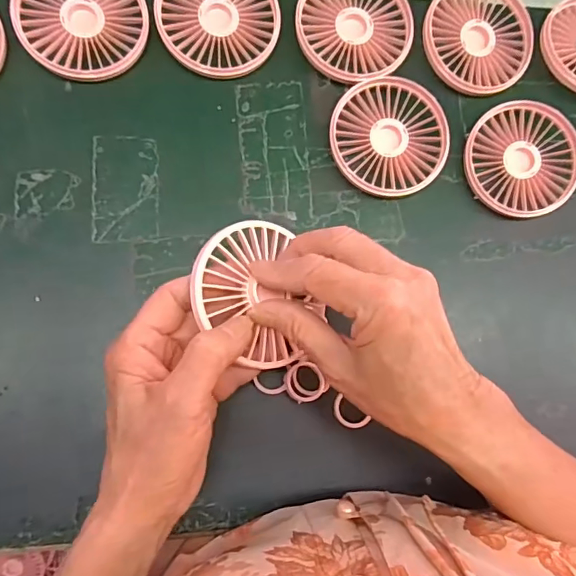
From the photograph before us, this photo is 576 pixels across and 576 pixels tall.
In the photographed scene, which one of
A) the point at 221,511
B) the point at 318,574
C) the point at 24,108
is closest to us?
the point at 318,574

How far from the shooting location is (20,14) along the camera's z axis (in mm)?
363

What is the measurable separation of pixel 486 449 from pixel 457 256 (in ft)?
0.563

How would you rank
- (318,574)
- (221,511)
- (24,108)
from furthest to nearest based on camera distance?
(24,108), (221,511), (318,574)

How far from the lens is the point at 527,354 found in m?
0.373

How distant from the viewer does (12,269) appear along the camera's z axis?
34.7 centimetres

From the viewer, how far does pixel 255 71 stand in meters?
0.388

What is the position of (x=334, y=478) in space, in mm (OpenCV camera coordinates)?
(32, 133, 346)

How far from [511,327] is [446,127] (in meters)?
0.157

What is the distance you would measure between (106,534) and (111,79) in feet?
0.986

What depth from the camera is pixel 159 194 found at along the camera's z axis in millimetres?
367

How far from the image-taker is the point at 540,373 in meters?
0.372

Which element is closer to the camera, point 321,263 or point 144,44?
point 321,263

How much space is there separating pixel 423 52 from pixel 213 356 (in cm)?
29.2

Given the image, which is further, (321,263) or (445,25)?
(445,25)

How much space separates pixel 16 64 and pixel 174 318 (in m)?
0.229

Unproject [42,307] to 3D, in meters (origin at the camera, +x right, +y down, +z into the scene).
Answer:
(-0.164, 0.014, 0.345)

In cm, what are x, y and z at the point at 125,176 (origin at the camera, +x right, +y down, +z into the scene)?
(-11.4, -7.8, 36.7)

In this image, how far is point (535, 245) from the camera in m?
0.388

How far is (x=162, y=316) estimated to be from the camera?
11.05 inches

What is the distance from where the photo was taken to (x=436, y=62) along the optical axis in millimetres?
393

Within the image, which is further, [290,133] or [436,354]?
[290,133]

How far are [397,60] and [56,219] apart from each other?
274mm
